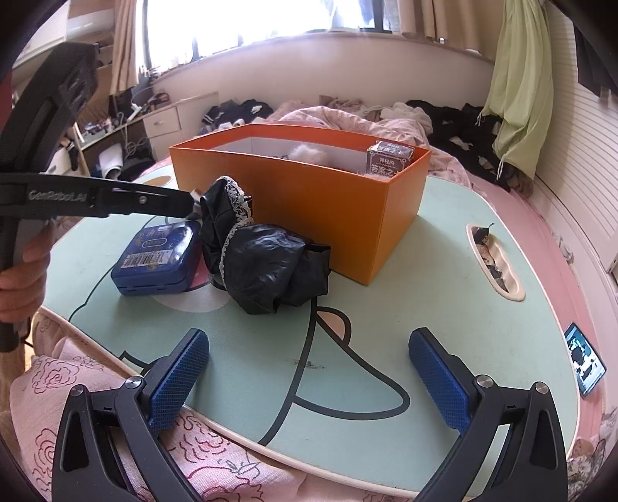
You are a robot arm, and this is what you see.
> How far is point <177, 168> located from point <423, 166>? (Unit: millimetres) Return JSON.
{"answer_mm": 234}
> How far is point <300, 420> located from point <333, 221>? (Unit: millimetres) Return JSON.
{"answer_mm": 102}
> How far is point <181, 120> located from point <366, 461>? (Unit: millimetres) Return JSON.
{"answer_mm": 1621}
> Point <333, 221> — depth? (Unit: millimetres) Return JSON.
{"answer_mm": 130}
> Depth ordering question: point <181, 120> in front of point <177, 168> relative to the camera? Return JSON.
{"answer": false}
